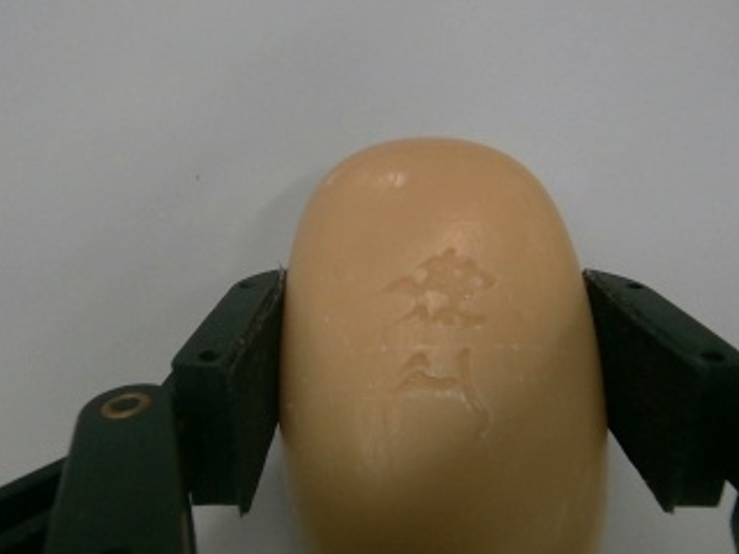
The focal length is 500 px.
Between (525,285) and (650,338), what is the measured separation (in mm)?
20

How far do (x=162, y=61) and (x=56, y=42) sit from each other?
33 mm

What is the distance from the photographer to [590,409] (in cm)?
8.2

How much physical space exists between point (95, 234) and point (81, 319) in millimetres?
22

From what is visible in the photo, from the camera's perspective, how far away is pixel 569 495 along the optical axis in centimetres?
7.6

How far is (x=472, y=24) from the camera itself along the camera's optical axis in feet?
0.492

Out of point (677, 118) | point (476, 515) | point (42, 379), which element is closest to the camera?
point (476, 515)

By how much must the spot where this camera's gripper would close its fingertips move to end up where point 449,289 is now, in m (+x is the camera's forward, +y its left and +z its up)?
(-0.033, -0.001, 0.006)

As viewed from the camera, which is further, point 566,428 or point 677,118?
point 677,118

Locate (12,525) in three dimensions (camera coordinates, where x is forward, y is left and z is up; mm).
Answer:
(61, 43, -30)

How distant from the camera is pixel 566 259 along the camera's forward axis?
9.1 centimetres

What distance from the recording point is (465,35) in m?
0.149

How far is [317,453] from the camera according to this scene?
7.7 centimetres

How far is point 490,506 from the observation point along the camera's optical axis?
7.2 centimetres

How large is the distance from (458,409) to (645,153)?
10.2 cm

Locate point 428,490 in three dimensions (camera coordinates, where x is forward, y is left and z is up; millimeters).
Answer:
(71, -8, -31)

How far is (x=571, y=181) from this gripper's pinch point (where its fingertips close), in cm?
5.6

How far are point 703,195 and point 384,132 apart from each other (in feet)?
0.283

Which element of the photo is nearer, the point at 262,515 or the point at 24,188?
the point at 262,515

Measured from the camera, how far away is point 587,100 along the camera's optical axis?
0.140m

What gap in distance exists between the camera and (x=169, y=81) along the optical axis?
0.471 ft

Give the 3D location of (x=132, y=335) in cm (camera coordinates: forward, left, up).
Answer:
(11.8, 5.5, -1.4)

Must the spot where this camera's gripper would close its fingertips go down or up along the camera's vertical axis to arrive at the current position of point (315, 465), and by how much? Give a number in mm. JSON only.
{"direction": "down", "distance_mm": 21}

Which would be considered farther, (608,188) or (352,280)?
(608,188)

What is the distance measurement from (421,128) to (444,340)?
79mm

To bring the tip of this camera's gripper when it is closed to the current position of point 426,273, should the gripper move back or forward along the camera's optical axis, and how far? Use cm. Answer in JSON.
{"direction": "back", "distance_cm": 3.1}

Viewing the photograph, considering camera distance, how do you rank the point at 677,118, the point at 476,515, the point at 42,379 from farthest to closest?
the point at 677,118 → the point at 42,379 → the point at 476,515
